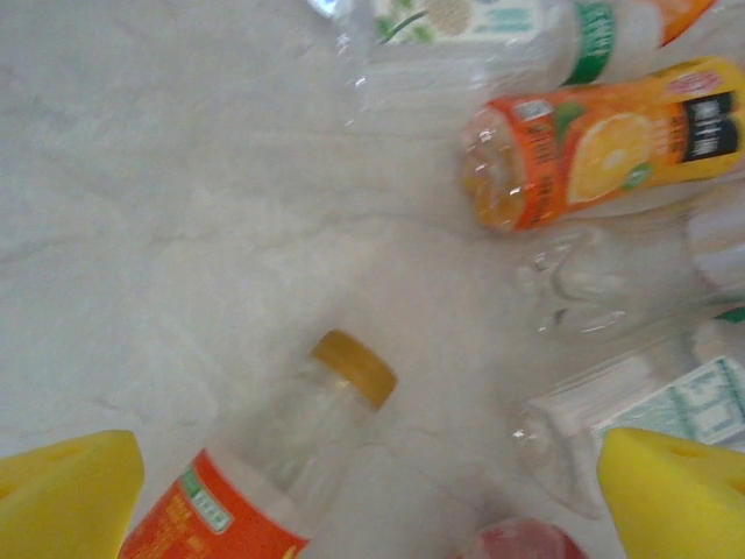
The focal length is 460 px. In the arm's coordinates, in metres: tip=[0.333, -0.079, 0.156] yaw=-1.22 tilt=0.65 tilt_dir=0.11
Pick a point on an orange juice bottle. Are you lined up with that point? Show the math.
Orange juice bottle: pixel (605, 140)
Going straight down, the gripper lands at: (325, 405)
Offset right in the picture ≈ 0.120 m
Offset up in the picture ≈ 0.113 m
Picture right, in the arm's axes = (cos(yaw), sin(yaw)) = (cos(-1.22), sin(-1.22)) = (0.344, -0.939)
Picture up, in the arm's axes = (-sin(yaw), cos(yaw)) = (0.939, 0.344)
Move = offset right × picture right + offset up × picture up = 0.120 × (0.344, -0.939) + 0.113 × (0.939, 0.344) = (0.147, -0.074) m
Goal = tip + move = (0.333, -0.079) + (0.147, -0.074) = (0.480, -0.153) m
Distance to move = √(0.147² + (-0.074)²) = 0.165 m
Lined up (within 0.02 m)? 0.165 ≥ 0.02, so no
